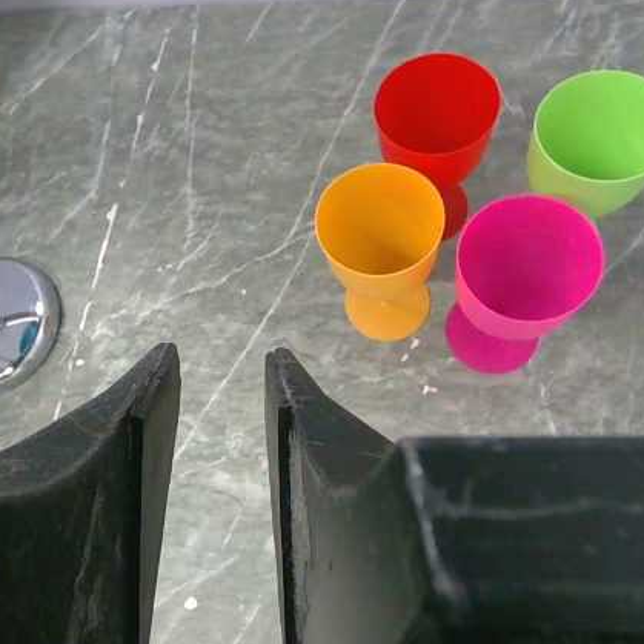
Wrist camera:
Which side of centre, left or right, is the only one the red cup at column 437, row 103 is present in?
right

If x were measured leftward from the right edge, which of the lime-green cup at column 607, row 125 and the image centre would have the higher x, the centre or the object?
the centre

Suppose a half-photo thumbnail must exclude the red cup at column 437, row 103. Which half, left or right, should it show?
left

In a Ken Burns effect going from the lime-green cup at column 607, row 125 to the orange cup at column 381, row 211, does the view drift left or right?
left

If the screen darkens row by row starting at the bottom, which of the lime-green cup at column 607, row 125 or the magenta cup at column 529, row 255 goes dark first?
the magenta cup

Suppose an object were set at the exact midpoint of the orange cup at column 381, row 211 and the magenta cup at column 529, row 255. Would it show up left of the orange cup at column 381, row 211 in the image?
no

